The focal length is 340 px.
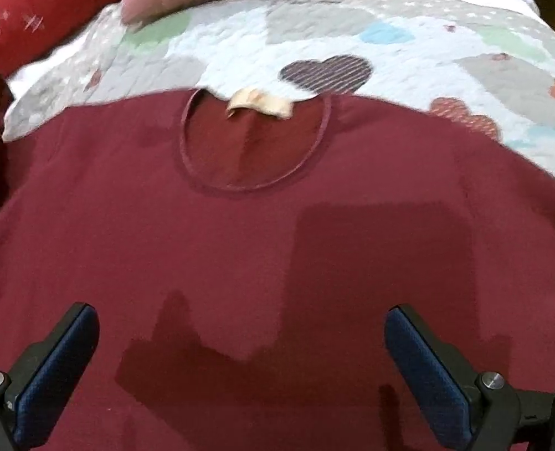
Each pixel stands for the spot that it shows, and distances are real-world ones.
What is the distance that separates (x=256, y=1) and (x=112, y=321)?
1.203 ft

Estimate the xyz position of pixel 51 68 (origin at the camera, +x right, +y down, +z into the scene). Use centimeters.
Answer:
(-27.3, -19.3, 31.9)

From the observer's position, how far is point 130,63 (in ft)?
0.986

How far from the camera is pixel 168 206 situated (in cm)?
18.7

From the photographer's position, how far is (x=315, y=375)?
0.436 feet

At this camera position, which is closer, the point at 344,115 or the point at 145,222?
the point at 145,222

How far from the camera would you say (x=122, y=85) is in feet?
0.931

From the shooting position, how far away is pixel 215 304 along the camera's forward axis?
153 mm

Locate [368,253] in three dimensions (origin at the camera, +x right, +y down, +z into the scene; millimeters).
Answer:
(44, 14, 163)

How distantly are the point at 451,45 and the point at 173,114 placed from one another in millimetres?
288

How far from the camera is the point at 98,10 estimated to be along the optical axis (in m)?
0.423

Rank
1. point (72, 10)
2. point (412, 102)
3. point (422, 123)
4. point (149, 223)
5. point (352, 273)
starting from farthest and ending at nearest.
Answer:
point (72, 10), point (412, 102), point (422, 123), point (149, 223), point (352, 273)

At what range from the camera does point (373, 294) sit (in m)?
0.151

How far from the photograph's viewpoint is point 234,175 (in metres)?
0.197

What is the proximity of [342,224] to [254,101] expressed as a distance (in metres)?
0.110

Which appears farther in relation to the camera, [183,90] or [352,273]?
[183,90]

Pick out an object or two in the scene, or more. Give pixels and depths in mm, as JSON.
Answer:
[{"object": "quilt", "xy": [428, 39], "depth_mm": 296}, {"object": "shirt", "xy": [262, 249], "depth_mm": 168}]

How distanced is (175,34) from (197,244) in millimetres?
269
